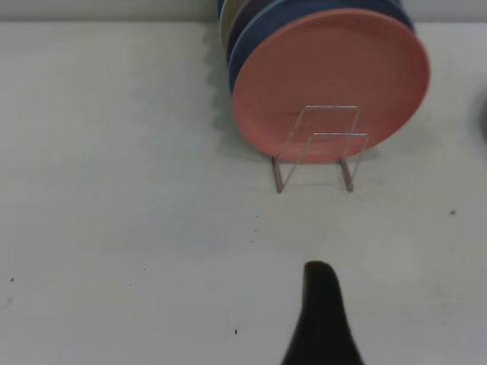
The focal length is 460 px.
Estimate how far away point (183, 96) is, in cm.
53.9
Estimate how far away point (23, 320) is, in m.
0.39
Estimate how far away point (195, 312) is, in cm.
40.8
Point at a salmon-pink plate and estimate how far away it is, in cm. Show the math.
Position in the image: (358, 57)
Edge pixels: (233, 100), (427, 63)
Apparent span = √((427 - 233)² + (100 - 63)²) = 197 px
Real span ≈ 17.7 cm
Distance from the camera = focal length × real span / apparent span = 460 × 17.7 / 197 = 41.3 cm
